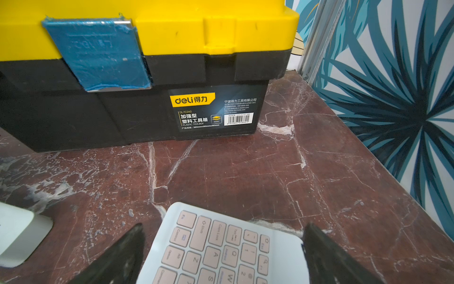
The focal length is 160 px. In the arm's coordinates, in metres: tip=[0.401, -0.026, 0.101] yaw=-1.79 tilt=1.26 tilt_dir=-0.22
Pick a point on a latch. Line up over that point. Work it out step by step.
Latch: at (98, 51)
Going straight down, the gripper lands at: (222, 261)
Gap right in the picture: about -0.109 m
Gap up in the picture: about 0.112 m
Picture right, in the arm's axes = (cos(yaw), sin(yaw)) = (cos(-1.79), sin(-1.79)) = (-0.217, -0.976)
Picture up, in the arm's axes = (-sin(yaw), cos(yaw)) = (0.976, -0.217)
Move = gap right * picture right + gap up * picture up = -0.109 * (-0.217, -0.976) + 0.112 * (0.976, -0.217) = (0.133, 0.082) m
Goal = tip + move = (0.401, -0.026) + (0.133, 0.082) = (0.534, 0.056) m
Distance to move = sqrt(0.133^2 + 0.082^2) = 0.156 m
Lined up before the move (within 0.02 m)? 0.156 >= 0.02, so no
